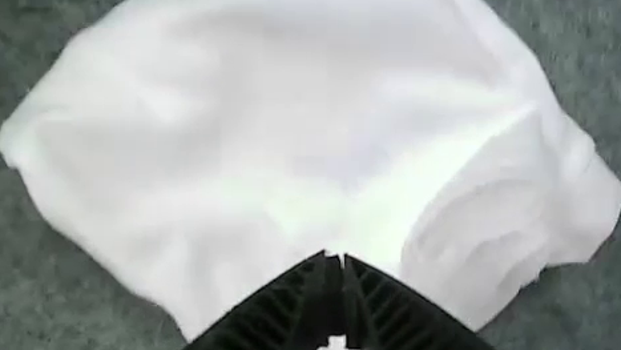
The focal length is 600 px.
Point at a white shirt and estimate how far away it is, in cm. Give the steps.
Location: (271, 105)
Opposite edges: (153, 301), (491, 11)
Span in the image = √((491 - 153)² + (301 - 11)²) = 445 px
Physical span ≈ 15.7 cm
Distance = focal length × physical span / span in the image = 600 × 15.7 / 445 = 21.2 cm
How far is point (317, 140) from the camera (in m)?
0.212
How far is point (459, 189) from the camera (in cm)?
21.8
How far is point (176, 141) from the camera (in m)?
0.196
